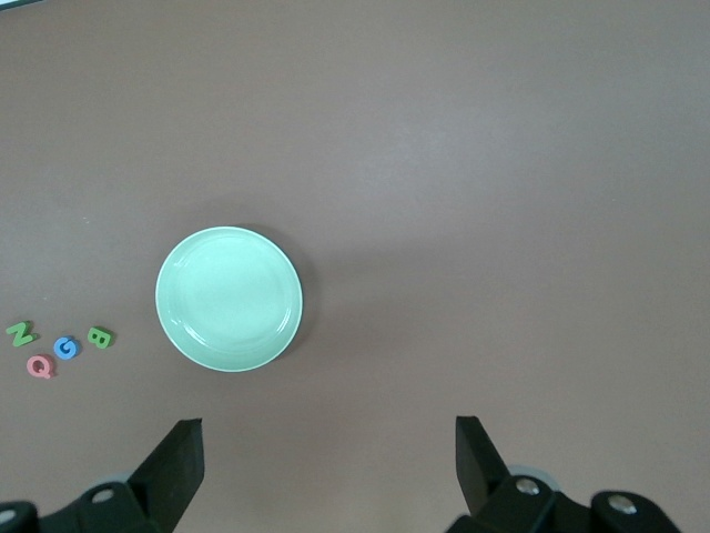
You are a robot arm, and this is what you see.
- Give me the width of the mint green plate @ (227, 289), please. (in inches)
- 7.8 in
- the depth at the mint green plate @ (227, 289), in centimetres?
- The camera is 59.2 cm from the mint green plate @ (227, 289).
